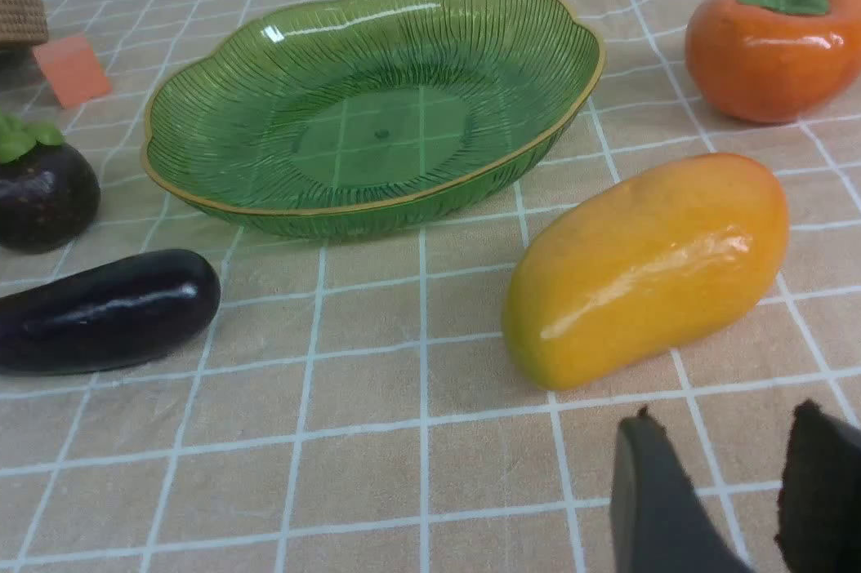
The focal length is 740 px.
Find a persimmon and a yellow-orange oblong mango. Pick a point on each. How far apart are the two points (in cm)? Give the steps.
Persimmon: pixel (781, 39), depth ≈ 33.5 cm
Yellow-orange oblong mango: pixel (650, 268), depth ≈ 24.4 cm
Difference across the image ≈ 13.6 cm
Depth difference = 33.5 - 24.4 = 9.1 cm
Distance = sqrt(difference across the image^2 + depth difference^2) = sqrt(13.6^2 + 9.1^2) = 16.4 cm
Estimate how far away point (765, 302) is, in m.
0.288
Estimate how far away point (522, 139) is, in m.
0.392
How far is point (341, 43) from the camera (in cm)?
48.1
